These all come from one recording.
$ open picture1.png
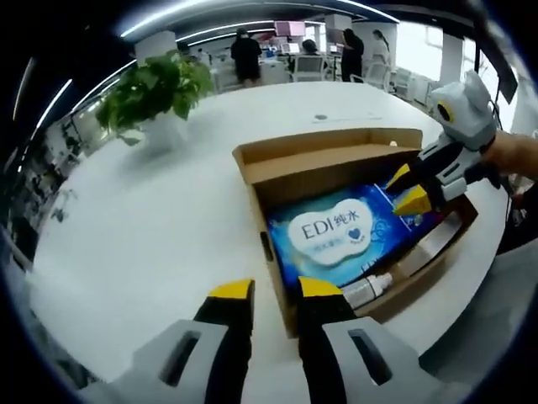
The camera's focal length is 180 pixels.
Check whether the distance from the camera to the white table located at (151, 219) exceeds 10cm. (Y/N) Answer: Y
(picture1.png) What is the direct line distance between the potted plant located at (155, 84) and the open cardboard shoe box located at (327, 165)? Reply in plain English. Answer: In the real scene, the potted plant located at (155, 84) and the open cardboard shoe box located at (327, 165) are separated by 42.0cm, point to point.
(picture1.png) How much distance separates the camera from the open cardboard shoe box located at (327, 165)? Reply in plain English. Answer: The open cardboard shoe box located at (327, 165) is at a depth of 20.1cm.
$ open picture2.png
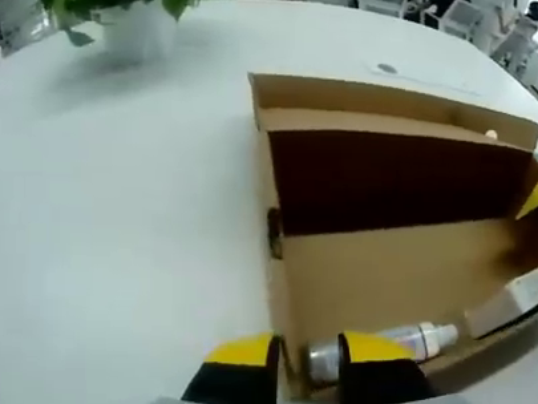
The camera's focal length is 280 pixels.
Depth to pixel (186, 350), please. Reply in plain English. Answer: Seen from the camera, pixel (186, 350) lies at a depth of 17.1cm.
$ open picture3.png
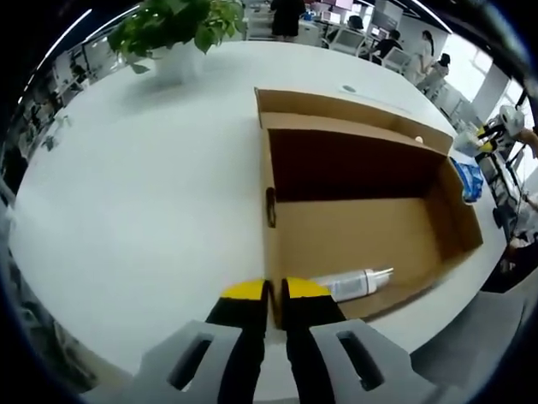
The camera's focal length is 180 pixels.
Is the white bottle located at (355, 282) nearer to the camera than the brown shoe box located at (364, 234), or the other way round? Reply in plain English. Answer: When the brown shoe box located at (364, 234) and the white bottle located at (355, 282) are compared by distance to the camera, the closer is the white bottle.
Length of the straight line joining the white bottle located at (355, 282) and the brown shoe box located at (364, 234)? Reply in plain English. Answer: Measured in 3D, the distance from the white bottle located at (355, 282) to the brown shoe box located at (364, 234) is 7.1cm.
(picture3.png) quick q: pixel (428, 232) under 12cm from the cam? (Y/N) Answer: N
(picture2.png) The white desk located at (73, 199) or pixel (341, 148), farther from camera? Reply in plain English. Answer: Between the white desk located at (73, 199) and pixel (341, 148), the more distant from the lens is the white desk located at (73, 199).
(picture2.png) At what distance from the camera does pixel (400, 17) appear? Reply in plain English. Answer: In camera coordinates, pixel (400, 17) has a depth of 208.5cm.
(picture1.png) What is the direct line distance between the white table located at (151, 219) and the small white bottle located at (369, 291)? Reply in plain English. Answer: distance from the white table located at (151, 219) to the small white bottle located at (369, 291) is roughly 36.9cm
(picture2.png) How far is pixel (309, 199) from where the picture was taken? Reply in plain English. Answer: As far as I can tell, pixel (309, 199) is 22.2cm from the camera.
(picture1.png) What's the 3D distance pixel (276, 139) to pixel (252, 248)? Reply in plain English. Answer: Measured in 3D, the distance from pixel (276, 139) to pixel (252, 248) is 20.4cm.
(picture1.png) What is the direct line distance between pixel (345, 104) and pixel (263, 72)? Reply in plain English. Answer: A string stretched from pixel (345, 104) to pixel (263, 72) would measure 250.4cm.
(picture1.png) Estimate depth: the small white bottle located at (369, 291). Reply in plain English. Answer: From where the picture was taken, the small white bottle located at (369, 291) is about 15.2cm away.
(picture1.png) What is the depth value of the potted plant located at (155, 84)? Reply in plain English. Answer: Relative to the camera, the potted plant located at (155, 84) sits at a depth of 27.7cm.
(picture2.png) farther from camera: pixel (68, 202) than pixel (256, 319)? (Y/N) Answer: Y
